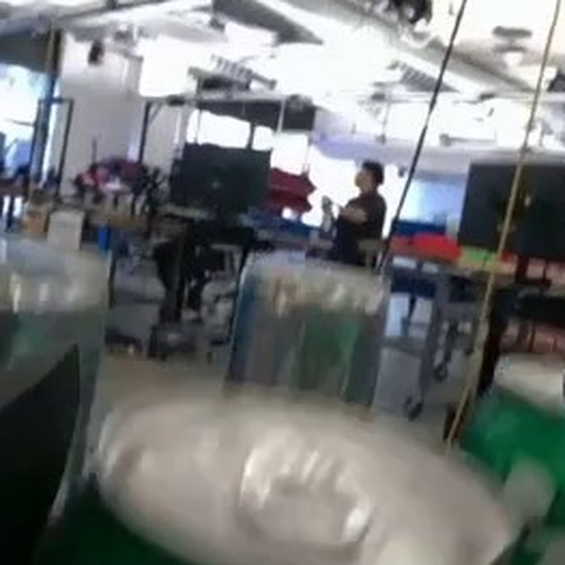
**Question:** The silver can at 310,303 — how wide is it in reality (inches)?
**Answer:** The silver can at 310,303: about 2.1 inches.

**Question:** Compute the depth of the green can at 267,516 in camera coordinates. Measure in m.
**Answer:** About 0.079 meters from the camera.

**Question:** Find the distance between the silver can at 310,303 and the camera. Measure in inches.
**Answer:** Somewhere near 9.0 inches.

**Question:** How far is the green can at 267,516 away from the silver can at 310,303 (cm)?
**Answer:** I'd say 15.1 centimeters.

